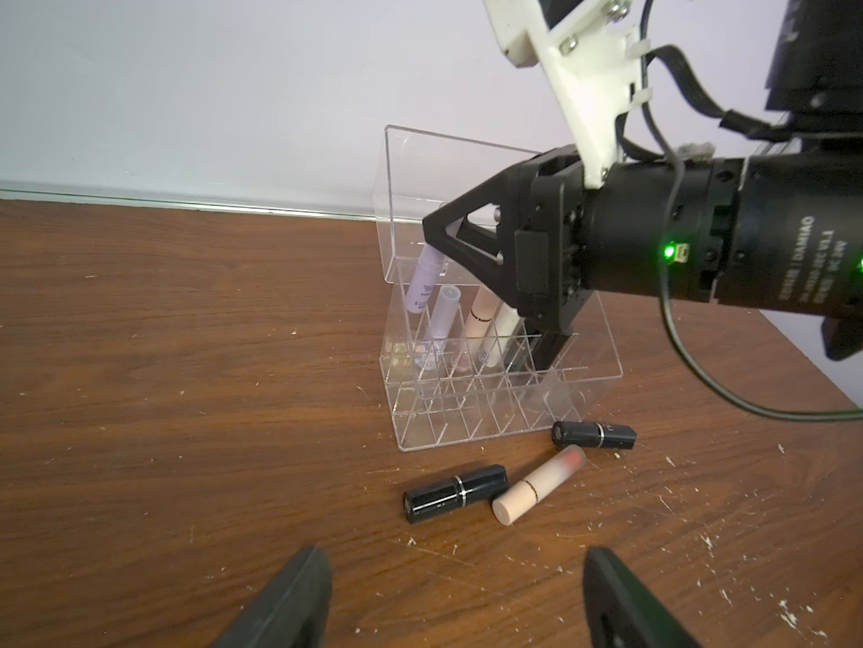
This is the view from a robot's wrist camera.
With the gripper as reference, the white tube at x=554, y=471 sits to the right.
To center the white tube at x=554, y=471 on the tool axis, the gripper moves 3.2 in right and 5.3 in down.
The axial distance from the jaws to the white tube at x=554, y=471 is 6.3 in.
